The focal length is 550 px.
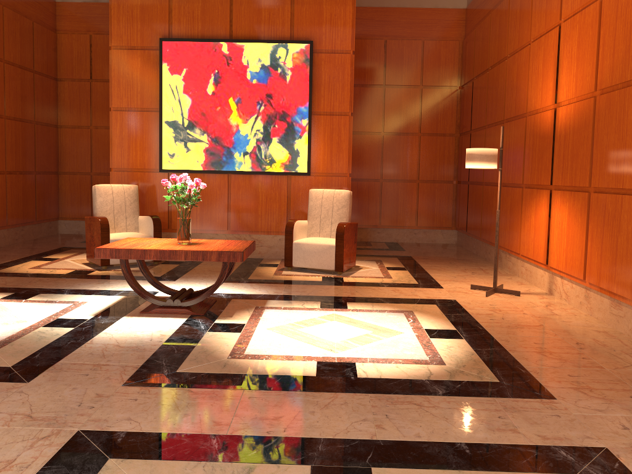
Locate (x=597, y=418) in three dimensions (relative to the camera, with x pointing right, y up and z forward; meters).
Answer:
(1.36, -0.98, 2.64)

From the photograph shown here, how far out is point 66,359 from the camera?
10.8 ft

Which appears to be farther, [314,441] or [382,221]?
[382,221]

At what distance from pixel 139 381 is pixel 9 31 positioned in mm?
7083

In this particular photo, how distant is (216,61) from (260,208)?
2.00 m

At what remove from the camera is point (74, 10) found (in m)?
9.35

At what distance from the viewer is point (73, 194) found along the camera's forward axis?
9.55m

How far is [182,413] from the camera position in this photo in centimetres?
259

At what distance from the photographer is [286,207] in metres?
7.29

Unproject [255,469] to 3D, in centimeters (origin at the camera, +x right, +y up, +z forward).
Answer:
(-23, -98, 211)

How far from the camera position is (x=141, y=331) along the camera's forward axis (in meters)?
3.91

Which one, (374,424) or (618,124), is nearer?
(374,424)

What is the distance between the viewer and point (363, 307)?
475cm

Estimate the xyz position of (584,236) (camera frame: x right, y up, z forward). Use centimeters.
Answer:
(230, -18, 469)

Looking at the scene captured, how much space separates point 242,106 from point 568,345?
4897 millimetres

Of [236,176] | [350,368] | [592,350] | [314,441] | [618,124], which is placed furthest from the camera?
[236,176]

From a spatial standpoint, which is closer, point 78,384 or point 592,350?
point 78,384

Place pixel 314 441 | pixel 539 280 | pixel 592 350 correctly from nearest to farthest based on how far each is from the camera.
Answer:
pixel 314 441 → pixel 592 350 → pixel 539 280

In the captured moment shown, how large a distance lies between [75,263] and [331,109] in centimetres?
373

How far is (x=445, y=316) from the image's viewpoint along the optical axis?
453 centimetres

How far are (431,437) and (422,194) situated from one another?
7262 millimetres

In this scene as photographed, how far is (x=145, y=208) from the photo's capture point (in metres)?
7.33

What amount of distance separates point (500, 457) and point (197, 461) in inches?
48.4
